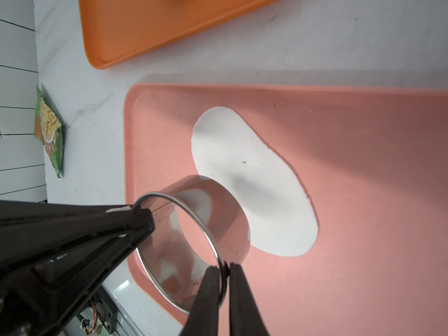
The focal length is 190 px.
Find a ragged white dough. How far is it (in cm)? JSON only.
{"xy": [232, 156], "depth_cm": 17.9}
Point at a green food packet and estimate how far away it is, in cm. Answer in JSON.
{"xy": [47, 125], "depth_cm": 41.2}
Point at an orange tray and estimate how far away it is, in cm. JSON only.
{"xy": [126, 27], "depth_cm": 23.7}
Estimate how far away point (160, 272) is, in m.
0.136
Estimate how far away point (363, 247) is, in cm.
13.3
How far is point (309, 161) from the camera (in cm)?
14.5
